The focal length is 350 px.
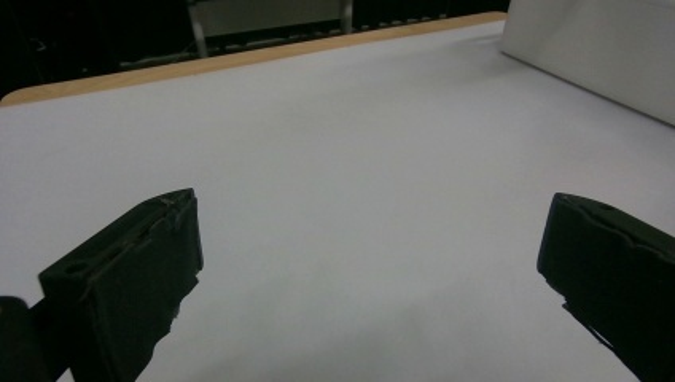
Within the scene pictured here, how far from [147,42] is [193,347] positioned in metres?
2.097

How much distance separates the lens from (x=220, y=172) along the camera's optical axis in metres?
0.259

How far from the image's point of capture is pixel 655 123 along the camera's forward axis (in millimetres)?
323

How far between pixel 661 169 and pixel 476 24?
1.200ft

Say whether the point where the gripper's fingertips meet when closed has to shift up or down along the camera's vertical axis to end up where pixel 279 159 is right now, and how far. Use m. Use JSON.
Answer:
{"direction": "up", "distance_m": 0.032}

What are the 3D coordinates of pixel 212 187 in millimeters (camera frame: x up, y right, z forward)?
(3, -89, 246)

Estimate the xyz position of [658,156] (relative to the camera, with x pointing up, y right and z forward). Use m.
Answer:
(0.029, 0.265, 0.284)

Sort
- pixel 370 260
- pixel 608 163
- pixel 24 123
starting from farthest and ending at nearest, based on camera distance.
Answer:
1. pixel 24 123
2. pixel 608 163
3. pixel 370 260

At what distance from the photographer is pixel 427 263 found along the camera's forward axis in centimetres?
20.1

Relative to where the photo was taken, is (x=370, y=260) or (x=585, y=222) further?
(x=370, y=260)

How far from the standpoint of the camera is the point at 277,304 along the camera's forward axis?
0.589 feet

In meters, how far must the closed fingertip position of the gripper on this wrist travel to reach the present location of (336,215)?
0.116

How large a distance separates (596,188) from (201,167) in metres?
0.295

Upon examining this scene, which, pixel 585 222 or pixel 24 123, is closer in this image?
pixel 585 222

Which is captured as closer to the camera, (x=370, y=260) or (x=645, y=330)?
(x=645, y=330)

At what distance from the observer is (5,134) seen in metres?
0.291

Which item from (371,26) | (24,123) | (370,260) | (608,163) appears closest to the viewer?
(370,260)

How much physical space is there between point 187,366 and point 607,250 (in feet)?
0.540

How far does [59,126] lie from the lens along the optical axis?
30.3 centimetres

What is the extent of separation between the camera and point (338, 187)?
0.816ft

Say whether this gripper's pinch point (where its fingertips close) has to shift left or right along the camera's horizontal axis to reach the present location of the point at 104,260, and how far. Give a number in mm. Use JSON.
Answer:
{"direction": "left", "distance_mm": 49}

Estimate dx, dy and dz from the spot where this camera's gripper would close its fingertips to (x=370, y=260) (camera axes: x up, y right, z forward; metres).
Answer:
(-0.033, 0.009, 0.088)

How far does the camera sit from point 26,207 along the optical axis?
0.228 meters

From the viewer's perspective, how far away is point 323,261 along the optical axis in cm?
20.1

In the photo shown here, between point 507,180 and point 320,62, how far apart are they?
0.263 meters

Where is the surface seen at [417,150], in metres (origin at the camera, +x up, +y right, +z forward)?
(0.034, 0.066, 0.284)

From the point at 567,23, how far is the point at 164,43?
2.009m
